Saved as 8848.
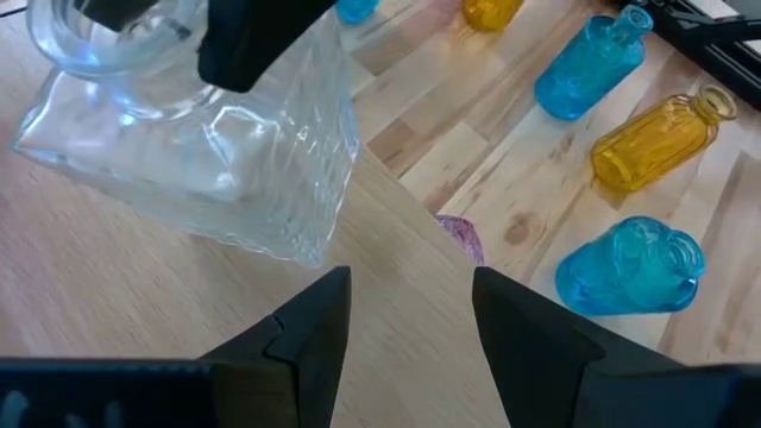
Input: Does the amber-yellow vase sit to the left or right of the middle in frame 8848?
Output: right
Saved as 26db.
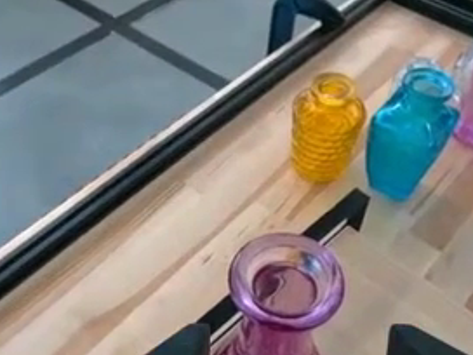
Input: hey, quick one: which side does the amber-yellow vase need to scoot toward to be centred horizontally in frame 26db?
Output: left
